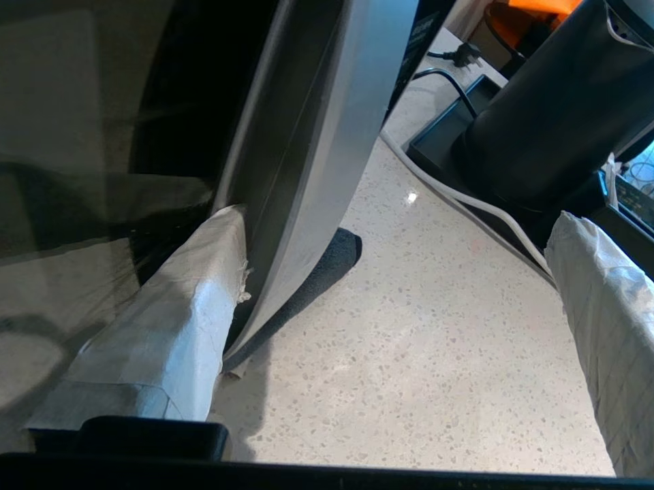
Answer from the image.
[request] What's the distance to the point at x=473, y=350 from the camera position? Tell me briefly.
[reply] Close to 344 mm.
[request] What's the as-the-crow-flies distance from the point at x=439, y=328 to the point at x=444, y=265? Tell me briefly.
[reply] Close to 65 mm.
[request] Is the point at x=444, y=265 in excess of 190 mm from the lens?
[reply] yes
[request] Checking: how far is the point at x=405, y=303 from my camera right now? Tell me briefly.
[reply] About 346 mm.
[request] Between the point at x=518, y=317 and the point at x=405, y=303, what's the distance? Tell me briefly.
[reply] My estimate is 119 mm.
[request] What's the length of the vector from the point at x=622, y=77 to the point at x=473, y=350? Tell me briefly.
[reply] Around 244 mm, point to point.
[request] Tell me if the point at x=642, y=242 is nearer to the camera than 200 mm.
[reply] no
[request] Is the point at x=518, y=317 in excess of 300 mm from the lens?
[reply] yes
